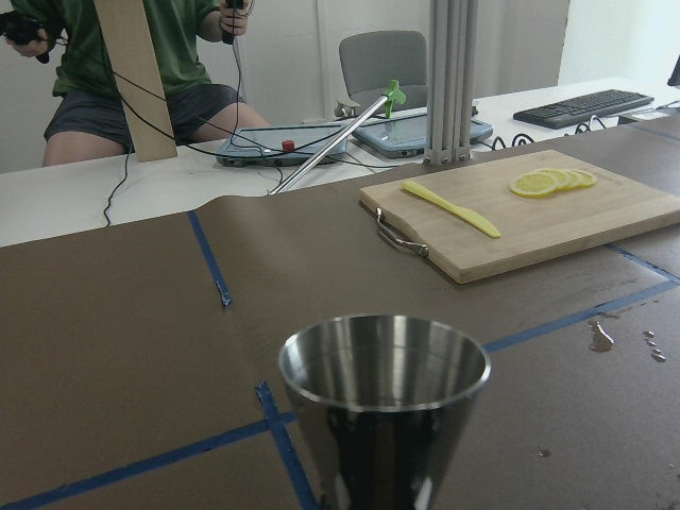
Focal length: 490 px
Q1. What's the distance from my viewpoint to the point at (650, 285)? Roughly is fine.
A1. 48cm.

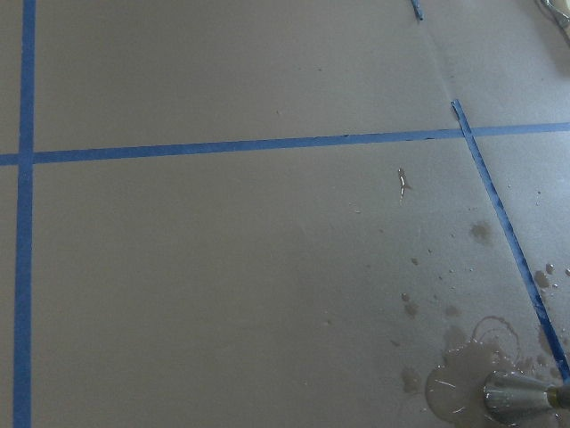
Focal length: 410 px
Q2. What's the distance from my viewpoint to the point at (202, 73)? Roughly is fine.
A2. 38cm.

